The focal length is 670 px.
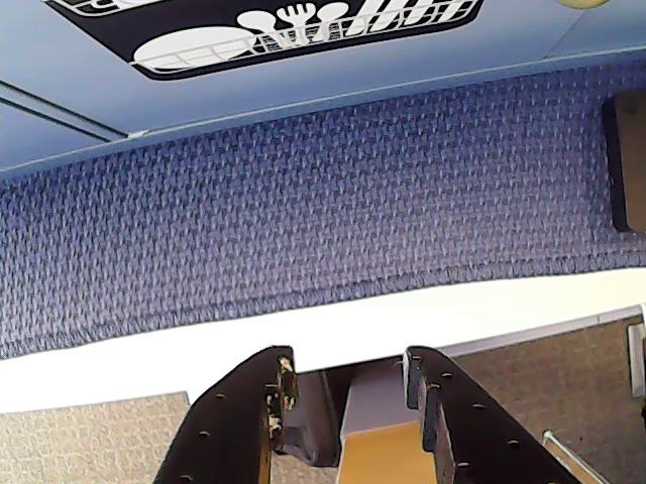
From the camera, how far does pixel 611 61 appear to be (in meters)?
0.342
